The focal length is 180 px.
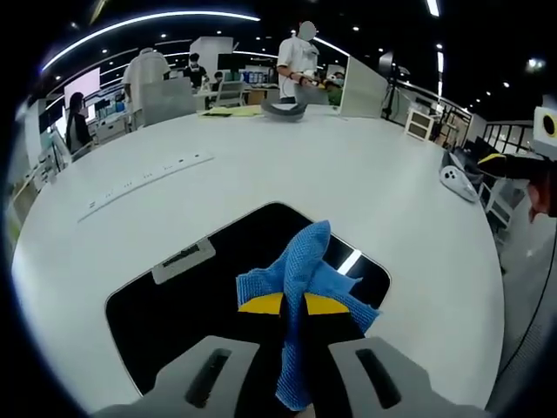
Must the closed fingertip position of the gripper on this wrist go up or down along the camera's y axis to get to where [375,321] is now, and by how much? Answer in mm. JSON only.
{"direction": "down", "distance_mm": 38}

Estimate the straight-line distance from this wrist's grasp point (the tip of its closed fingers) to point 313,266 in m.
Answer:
0.025

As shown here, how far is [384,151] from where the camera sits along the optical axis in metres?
0.475

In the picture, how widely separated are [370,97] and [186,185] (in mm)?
1265

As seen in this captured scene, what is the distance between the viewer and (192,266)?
0.454 feet

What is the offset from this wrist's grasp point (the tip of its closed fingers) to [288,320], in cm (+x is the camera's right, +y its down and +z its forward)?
(0.3, 1.3, -2.7)

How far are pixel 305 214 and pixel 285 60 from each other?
4.819 ft

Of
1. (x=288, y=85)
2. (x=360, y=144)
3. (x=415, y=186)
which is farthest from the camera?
(x=288, y=85)

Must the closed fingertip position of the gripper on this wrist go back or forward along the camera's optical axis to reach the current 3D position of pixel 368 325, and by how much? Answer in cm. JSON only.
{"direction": "back", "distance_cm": 3.2}

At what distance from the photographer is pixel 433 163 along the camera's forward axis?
52.4 centimetres

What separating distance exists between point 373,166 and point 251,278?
35.2 centimetres

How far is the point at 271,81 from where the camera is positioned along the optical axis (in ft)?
15.568

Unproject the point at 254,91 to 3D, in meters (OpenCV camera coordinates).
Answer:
(-0.841, -3.051, 3.812)

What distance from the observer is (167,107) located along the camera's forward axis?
1.004 meters

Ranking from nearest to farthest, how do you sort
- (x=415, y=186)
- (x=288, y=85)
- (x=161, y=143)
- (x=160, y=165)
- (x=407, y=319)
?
(x=407, y=319) < (x=160, y=165) < (x=415, y=186) < (x=161, y=143) < (x=288, y=85)

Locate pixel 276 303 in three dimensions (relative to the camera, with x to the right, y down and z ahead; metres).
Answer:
(-0.006, 0.048, 0.090)

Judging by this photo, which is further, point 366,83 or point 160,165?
point 366,83

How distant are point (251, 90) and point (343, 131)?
4.384m

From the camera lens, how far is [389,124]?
1.078 meters

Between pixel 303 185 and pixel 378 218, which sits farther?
pixel 303 185

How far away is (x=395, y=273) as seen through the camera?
15.7 centimetres

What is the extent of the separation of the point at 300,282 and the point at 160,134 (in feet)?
2.063

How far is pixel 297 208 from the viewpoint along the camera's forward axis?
8.71 inches

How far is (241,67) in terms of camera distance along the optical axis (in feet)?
9.755

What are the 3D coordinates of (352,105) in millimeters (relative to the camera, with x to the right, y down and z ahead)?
(366, -615, 880)

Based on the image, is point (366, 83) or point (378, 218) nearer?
point (378, 218)

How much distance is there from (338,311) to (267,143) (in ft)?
1.256
